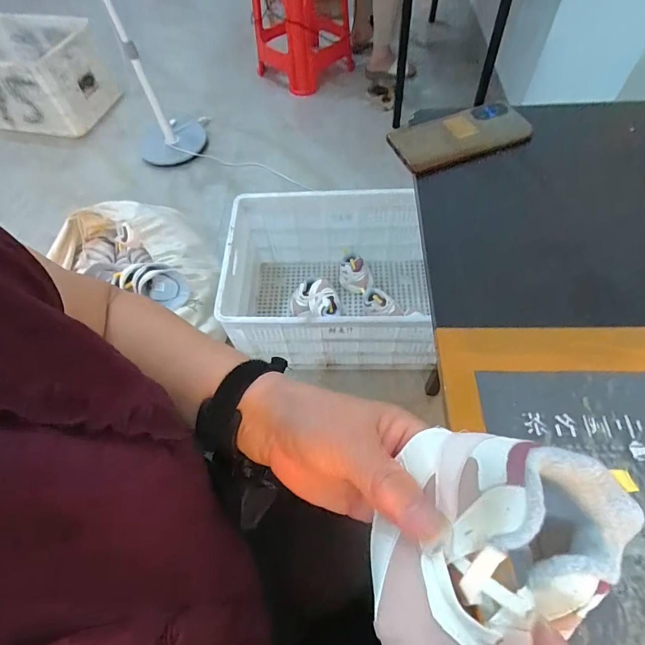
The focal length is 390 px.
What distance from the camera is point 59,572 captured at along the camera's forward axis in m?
0.152

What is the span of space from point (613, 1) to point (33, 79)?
2.105 m

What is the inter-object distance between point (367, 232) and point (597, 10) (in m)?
0.890

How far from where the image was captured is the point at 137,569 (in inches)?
7.01

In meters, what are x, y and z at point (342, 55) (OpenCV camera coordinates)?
(0.093, -1.261, 1.843)

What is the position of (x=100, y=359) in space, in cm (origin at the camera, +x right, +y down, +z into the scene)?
(-12.5, 2.1, 21.9)

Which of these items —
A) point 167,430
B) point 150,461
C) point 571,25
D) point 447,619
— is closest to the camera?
point 447,619

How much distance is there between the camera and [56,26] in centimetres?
168.3

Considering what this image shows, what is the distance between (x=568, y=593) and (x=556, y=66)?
61.45 inches

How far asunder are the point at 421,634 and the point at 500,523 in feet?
0.199

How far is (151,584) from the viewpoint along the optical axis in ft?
0.589

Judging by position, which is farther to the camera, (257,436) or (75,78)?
(75,78)

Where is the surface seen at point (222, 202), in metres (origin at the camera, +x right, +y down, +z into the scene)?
(-0.394, -0.473, 1.534)

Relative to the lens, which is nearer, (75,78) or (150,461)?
(150,461)

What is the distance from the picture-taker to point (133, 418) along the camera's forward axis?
0.213 m

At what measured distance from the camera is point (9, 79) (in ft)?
5.501

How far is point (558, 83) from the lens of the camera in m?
1.276

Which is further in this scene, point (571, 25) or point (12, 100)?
point (12, 100)

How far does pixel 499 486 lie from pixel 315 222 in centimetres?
107.1

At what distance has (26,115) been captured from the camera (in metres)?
1.776

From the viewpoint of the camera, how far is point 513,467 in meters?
0.174

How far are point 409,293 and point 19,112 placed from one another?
195.0cm

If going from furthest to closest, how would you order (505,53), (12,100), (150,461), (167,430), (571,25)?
(12,100)
(505,53)
(571,25)
(167,430)
(150,461)
